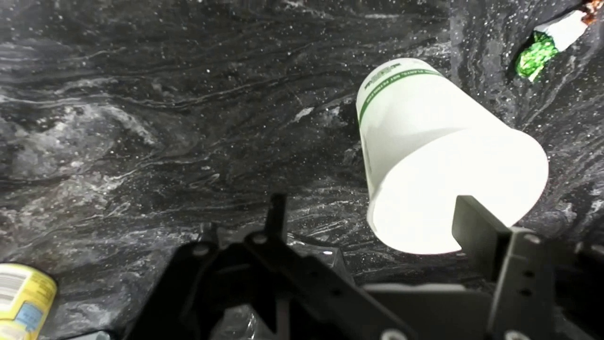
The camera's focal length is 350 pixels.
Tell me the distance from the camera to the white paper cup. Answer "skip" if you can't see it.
The camera is 183 millimeters from the white paper cup.
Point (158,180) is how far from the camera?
Its depth is about 310 millimeters.
